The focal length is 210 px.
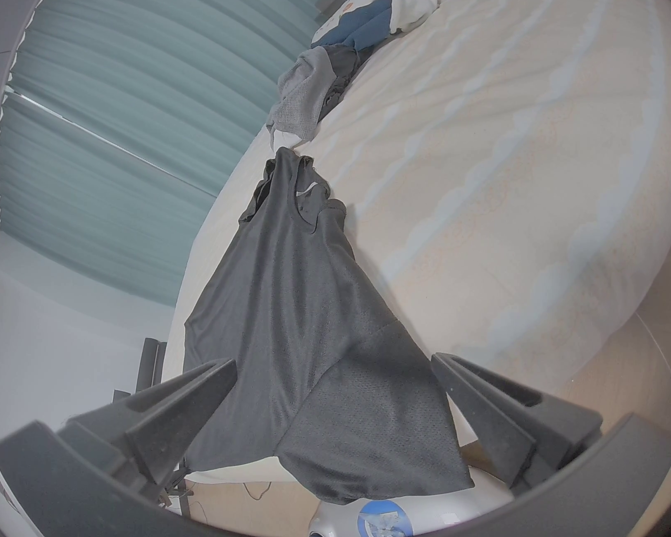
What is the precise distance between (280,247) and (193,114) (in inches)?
63.27

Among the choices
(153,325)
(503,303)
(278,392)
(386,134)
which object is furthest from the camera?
(153,325)

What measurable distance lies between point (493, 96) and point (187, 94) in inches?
68.77

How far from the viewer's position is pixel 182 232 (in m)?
1.670

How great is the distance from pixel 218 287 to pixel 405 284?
427 mm

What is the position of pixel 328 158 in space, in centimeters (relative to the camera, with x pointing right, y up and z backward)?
(-0.9, 15.4, -27.9)

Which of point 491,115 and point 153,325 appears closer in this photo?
point 491,115

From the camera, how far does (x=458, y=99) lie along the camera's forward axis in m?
0.144

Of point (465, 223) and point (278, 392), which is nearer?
point (465, 223)

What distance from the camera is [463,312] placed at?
106 millimetres

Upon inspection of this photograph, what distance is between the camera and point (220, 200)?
1.029m

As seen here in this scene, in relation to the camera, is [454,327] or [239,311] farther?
[239,311]

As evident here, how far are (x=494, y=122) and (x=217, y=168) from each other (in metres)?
1.791

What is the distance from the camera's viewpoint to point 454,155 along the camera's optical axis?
5.34 inches

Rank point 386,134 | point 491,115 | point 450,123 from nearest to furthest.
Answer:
point 491,115
point 450,123
point 386,134

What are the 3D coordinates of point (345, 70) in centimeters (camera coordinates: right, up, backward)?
(2.4, 38.8, -32.0)

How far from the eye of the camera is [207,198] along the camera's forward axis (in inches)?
61.09

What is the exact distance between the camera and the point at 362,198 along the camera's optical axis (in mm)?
198

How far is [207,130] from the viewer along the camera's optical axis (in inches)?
47.23

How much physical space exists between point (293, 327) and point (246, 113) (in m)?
1.640

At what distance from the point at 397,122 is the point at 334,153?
0.102 metres

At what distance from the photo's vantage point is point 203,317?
1.489ft

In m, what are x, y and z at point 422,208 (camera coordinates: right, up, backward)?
(0.063, 0.042, -0.145)
